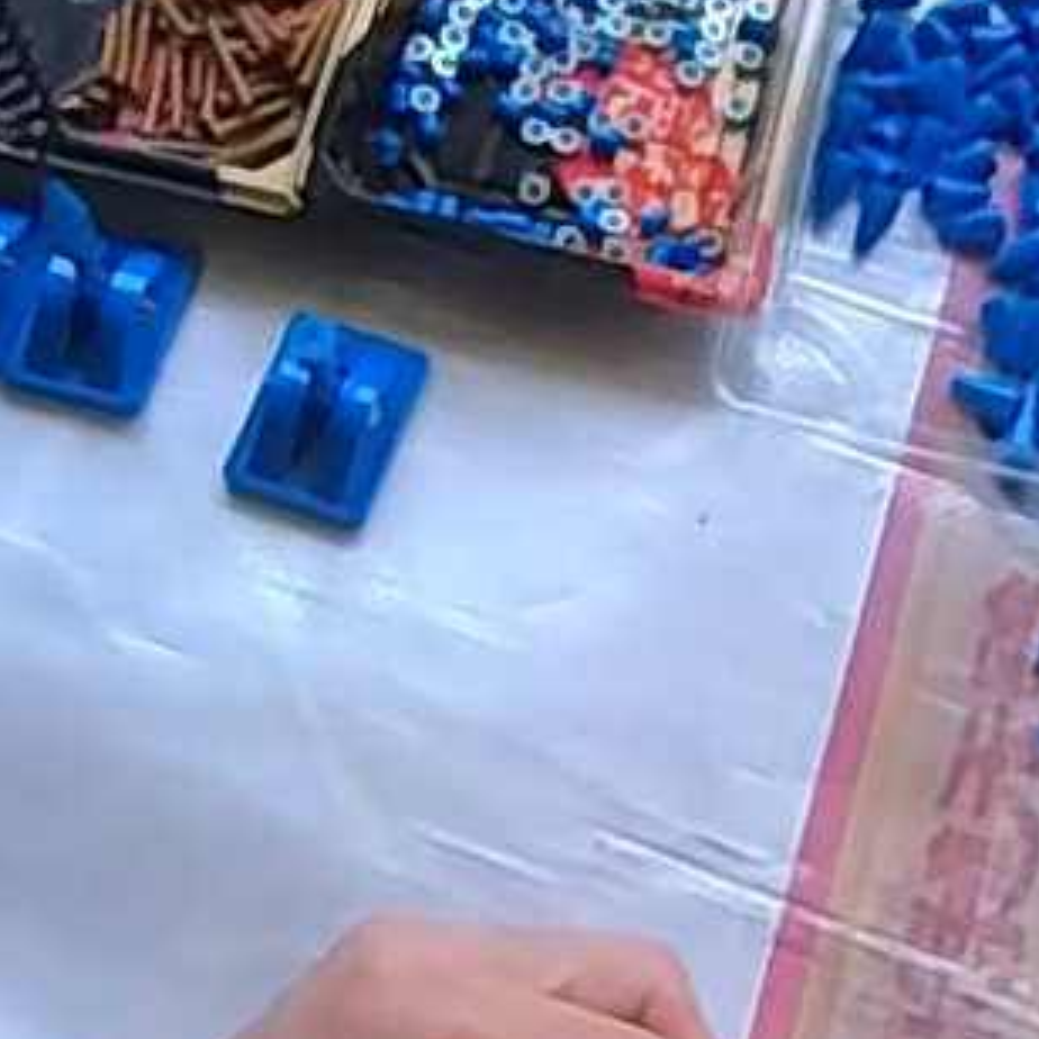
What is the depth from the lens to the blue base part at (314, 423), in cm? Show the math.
Edges: (366, 331), (286, 514)
True size across the view ~ 4.4 cm
Size in the image = sqrt((366 - 286)**2 + (514 - 331)**2) = 200 px
Focal length ~ 1980 px
Distance = focal length * true size / size in the image = 1980 * 4.4 / 200 = 43.6 cm
